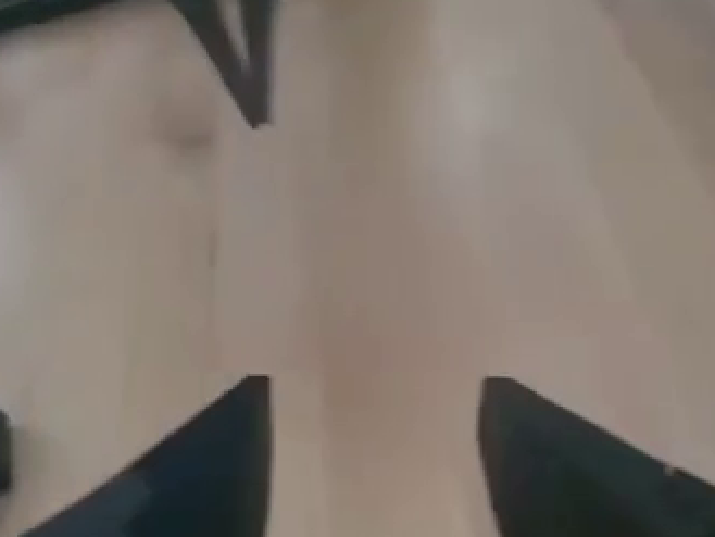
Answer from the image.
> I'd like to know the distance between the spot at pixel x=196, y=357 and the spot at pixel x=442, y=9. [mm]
The spot at pixel x=196, y=357 and the spot at pixel x=442, y=9 are 284 millimetres apart.
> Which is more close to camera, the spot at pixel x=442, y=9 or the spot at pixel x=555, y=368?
Depth-wise, of the spot at pixel x=442, y=9 and the spot at pixel x=555, y=368, the nearer is the spot at pixel x=555, y=368.
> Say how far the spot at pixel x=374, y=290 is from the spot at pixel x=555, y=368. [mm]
From the spot at pixel x=374, y=290 to the spot at pixel x=555, y=368 it is 87 millimetres.
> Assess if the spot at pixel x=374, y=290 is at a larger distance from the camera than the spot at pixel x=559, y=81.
No.
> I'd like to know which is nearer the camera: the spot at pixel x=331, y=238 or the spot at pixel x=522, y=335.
Looking at the spot at pixel x=331, y=238 and the spot at pixel x=522, y=335, the camera sits closer to the spot at pixel x=522, y=335.
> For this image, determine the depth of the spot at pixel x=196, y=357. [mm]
Looking through the camera, the spot at pixel x=196, y=357 is about 321 millimetres away.
